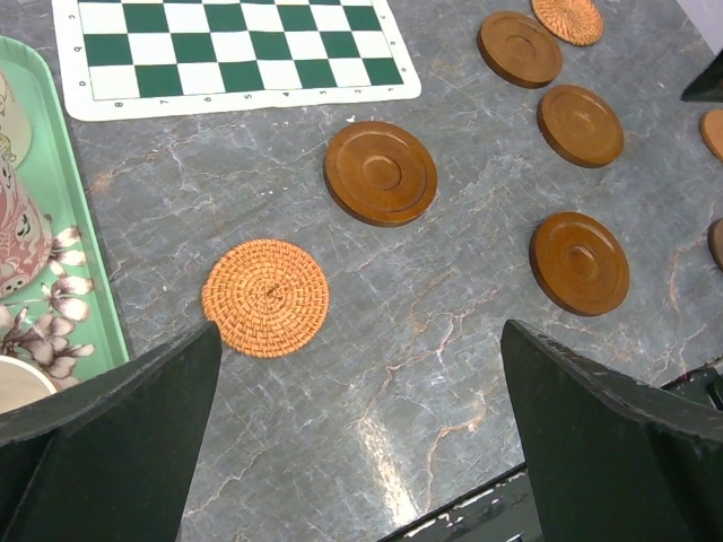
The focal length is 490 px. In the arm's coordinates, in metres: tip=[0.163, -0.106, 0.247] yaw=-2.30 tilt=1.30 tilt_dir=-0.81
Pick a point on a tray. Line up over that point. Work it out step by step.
Tray: pixel (64, 335)
Going straight down, the gripper lands at: (278, 422)
Error right in the image ≈ -0.153 m
Error up in the image ≈ 0.054 m
Image right, in the arm's axes = (cos(yaw), sin(yaw)) = (cos(-2.30), sin(-2.30)) = (-0.666, -0.746)
Image up, in the arm's axes = (-sin(yaw), cos(yaw)) = (0.746, -0.666)
Move = error right × image right + error up × image up = -0.153 × (-0.666, -0.746) + 0.054 × (0.746, -0.666) = (0.142, 0.078) m
New position = tip + move = (0.163, -0.106) + (0.142, 0.078) = (0.305, -0.028) m
Length of the move = √(0.142² + 0.078²) = 0.162 m
Lined up before moving (within 0.02 m)? 0.162 ≥ 0.02, so no
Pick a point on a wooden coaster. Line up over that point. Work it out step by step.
Wooden coaster: pixel (381, 166)
Going straight down, the gripper lands at: (278, 422)
Error right in the image ≈ 0.080 m
Error up in the image ≈ 0.234 m
Image right, in the arm's axes = (cos(yaw), sin(yaw)) = (cos(-2.30), sin(-2.30)) = (-0.666, -0.746)
Image up, in the arm's axes = (-sin(yaw), cos(yaw)) = (0.746, -0.666)
Move = error right × image right + error up × image up = 0.080 × (-0.666, -0.746) + 0.234 × (0.746, -0.666) = (0.121, -0.216) m
New position = tip + move = (0.163, -0.106) + (0.121, -0.216) = (0.284, -0.322) m
Length of the move = √(0.121² + (-0.216)²) = 0.248 m
Lined up before moving (within 0.02 m)? 0.248 ≥ 0.02, so no
